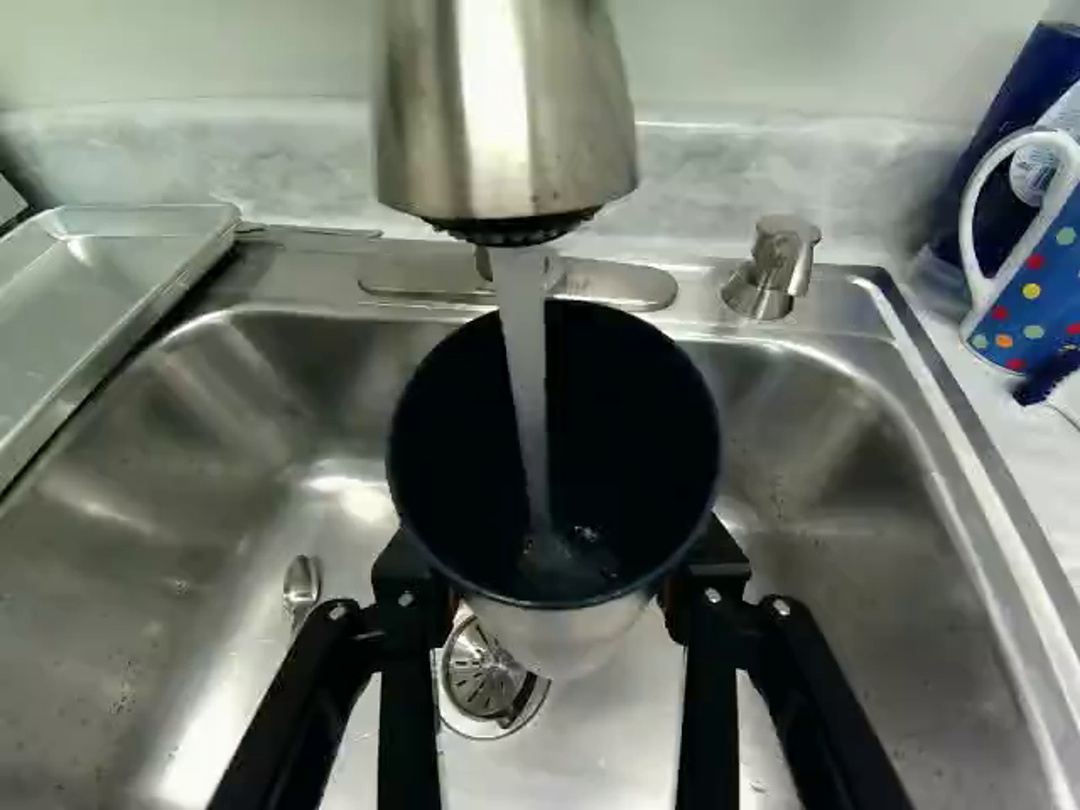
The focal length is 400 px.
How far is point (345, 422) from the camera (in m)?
0.406
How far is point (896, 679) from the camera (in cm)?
23.4
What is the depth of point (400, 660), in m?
0.104
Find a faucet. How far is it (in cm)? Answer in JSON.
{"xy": [766, 282], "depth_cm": 29.5}
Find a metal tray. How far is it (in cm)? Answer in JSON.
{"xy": [122, 260], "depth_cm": 35.1}
